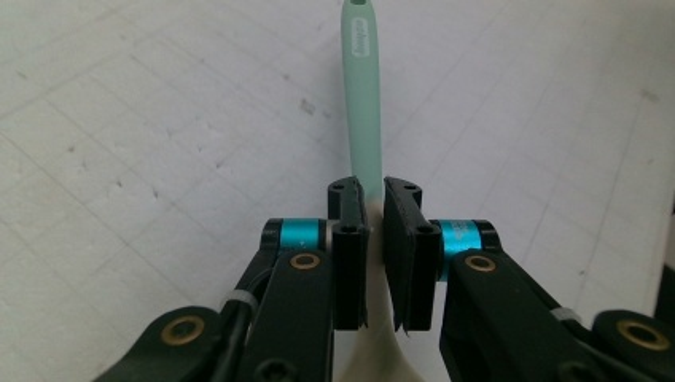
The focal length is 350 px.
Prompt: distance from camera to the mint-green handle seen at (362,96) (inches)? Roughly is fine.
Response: 5

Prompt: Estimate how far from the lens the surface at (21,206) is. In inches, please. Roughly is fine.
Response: 5

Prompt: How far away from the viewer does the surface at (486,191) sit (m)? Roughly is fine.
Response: 0.15

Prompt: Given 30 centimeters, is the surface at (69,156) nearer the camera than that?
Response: yes

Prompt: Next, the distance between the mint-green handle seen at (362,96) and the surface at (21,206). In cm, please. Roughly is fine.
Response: 13

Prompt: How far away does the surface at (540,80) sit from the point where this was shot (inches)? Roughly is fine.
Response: 8

